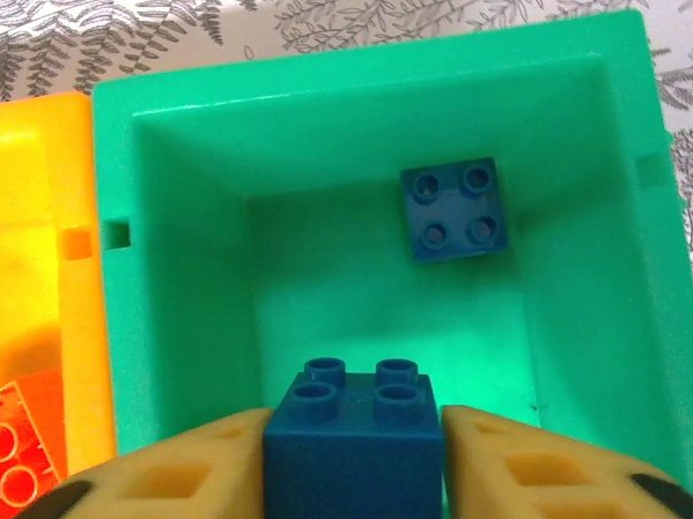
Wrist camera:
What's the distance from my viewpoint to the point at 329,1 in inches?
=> Around 7.1 inches
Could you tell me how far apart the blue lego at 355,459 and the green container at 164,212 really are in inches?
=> Around 2.7 inches
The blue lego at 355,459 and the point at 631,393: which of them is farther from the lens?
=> The point at 631,393
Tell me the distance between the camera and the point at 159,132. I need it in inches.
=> Around 4.1 inches
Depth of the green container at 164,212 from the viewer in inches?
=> Around 4.2 inches
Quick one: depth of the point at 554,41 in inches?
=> Around 3.6 inches
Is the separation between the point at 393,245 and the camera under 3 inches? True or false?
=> False
